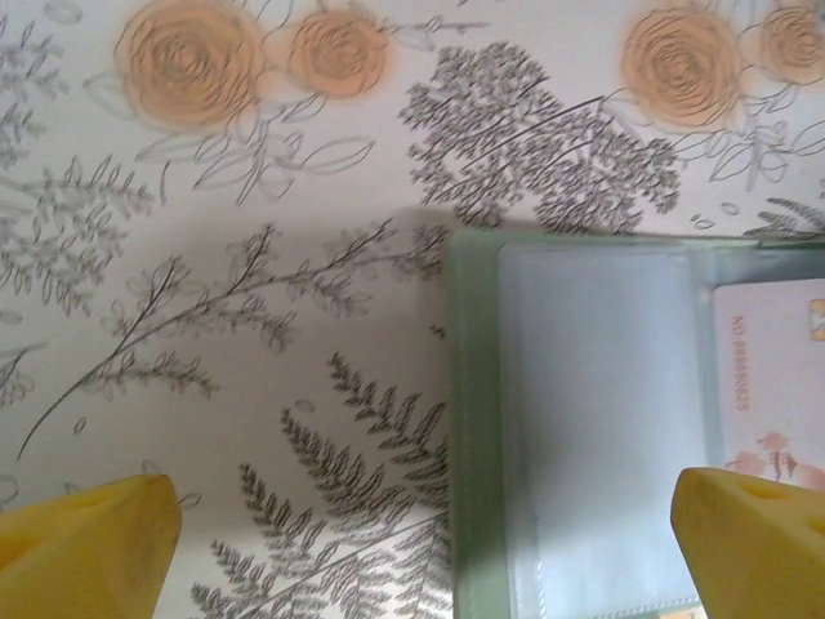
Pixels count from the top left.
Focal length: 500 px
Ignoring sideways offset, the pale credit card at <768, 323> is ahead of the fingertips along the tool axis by 2.6 in.
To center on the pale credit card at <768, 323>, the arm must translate right.
